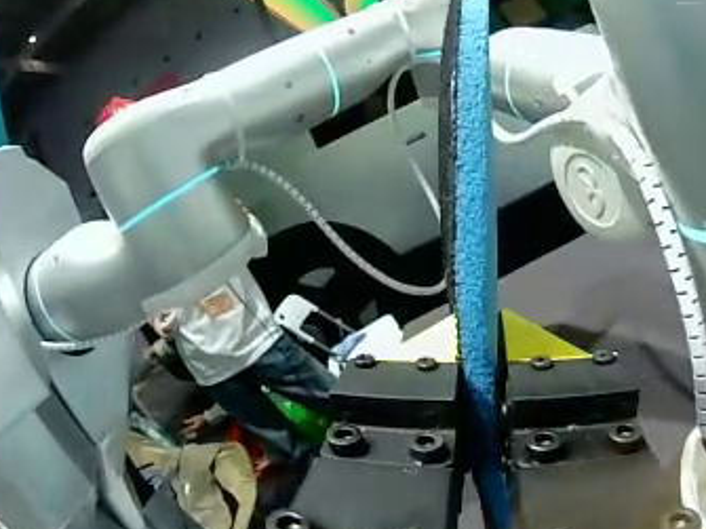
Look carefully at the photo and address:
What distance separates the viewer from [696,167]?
0.342ft

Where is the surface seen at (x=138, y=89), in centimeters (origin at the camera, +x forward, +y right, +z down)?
(638.5, -370.6, -249.8)

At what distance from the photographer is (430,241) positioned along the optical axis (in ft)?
9.31

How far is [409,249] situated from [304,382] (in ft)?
5.00

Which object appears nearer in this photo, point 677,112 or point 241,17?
point 677,112

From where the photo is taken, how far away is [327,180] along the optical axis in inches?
107.61

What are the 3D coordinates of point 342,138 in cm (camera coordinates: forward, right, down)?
(265.0, -7.7, -75.6)

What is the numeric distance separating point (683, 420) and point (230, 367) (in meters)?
1.37

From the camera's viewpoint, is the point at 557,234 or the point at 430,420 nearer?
the point at 430,420

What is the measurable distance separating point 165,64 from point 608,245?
23.637ft

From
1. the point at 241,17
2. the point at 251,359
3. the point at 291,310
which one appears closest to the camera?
the point at 251,359

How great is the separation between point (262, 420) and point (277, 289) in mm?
1423

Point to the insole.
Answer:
[471, 197]

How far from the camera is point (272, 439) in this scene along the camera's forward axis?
1674mm

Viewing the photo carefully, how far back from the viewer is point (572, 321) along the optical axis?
26.88 inches

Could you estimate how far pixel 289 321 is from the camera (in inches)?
82.51

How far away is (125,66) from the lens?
6245 mm

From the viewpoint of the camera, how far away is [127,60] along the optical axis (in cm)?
620.7
